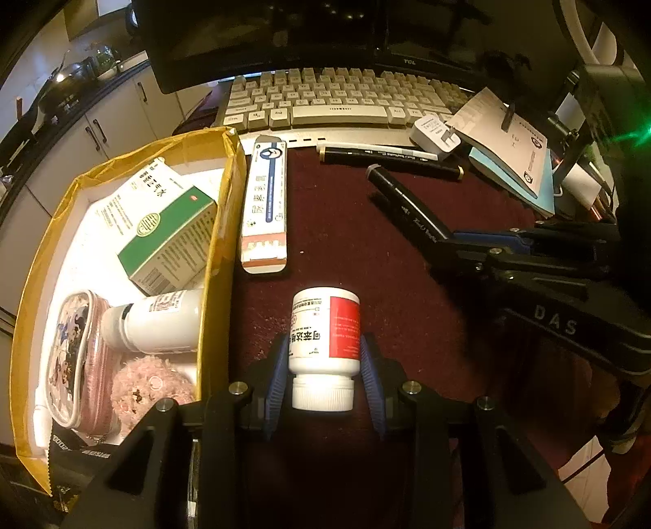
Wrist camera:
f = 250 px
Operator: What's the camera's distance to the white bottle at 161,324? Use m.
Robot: Roughly 0.11 metres.
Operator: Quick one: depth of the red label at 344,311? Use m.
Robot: Roughly 0.11 metres.
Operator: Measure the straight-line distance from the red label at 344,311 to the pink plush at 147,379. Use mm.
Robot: Roughly 108 millimetres.
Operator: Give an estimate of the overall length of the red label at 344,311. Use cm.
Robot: Roughly 3 centimetres.
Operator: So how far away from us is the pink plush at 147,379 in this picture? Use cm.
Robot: Roughly 10 centimetres.
